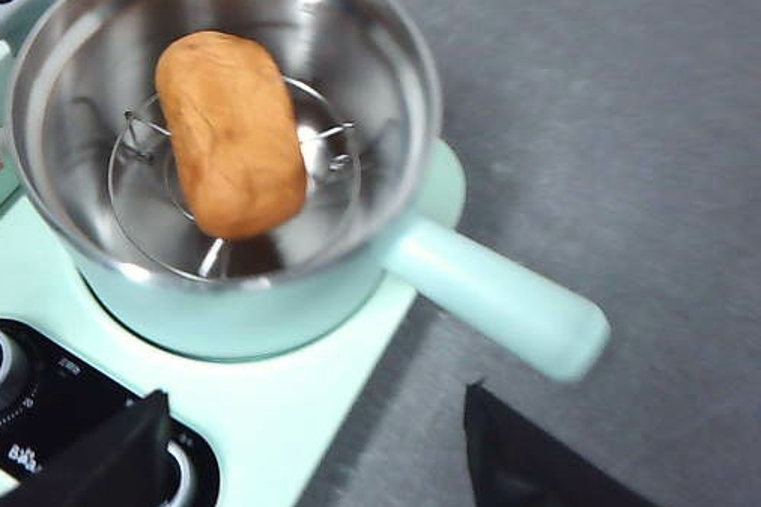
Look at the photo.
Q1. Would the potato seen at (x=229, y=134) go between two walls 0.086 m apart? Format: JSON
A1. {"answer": true}

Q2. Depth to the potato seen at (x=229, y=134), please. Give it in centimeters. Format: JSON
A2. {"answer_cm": 24.5}

